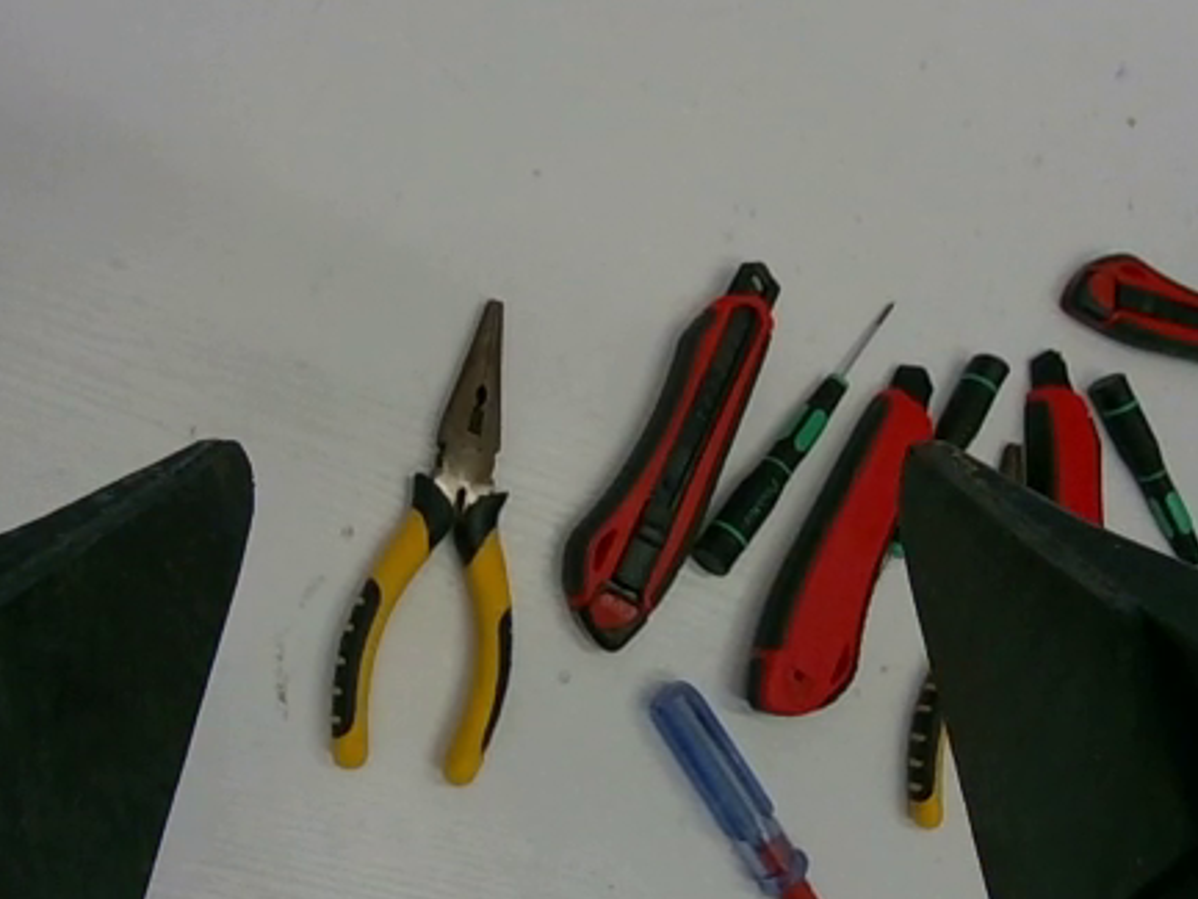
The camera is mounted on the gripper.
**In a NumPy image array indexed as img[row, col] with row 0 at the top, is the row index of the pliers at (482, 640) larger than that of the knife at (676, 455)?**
yes

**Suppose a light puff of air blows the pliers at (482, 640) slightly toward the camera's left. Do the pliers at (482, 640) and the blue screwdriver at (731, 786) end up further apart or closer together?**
further apart

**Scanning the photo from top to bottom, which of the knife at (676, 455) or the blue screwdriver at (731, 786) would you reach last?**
the blue screwdriver

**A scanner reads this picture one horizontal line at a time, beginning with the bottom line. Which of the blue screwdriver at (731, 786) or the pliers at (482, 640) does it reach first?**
the blue screwdriver

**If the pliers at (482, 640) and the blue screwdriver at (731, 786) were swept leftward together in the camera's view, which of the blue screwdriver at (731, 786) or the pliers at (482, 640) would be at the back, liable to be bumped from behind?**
the blue screwdriver

